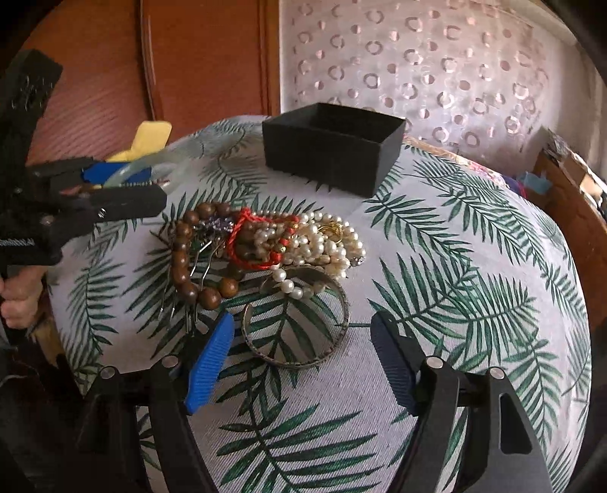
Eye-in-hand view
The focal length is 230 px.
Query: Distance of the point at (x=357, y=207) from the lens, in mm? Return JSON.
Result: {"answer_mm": 203}
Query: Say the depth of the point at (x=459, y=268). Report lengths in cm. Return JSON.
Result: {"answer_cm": 15.4}
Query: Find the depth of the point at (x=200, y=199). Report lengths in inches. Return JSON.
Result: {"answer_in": 8.6}
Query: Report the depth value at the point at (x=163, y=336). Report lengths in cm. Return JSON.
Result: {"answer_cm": 12.3}
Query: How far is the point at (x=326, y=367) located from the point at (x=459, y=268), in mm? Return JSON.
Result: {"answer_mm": 127}
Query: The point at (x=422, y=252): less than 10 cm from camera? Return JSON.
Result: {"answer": false}
